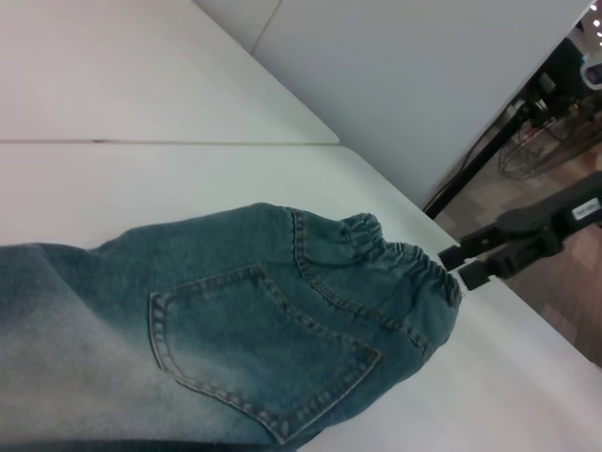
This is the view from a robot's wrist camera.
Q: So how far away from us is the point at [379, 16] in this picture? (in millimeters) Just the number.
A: 827
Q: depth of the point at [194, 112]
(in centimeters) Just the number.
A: 61.9
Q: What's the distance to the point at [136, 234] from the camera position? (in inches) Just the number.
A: 14.4
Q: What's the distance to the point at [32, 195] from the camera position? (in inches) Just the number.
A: 14.5
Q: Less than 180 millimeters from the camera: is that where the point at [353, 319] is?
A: No
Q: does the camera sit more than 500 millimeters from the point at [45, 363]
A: No
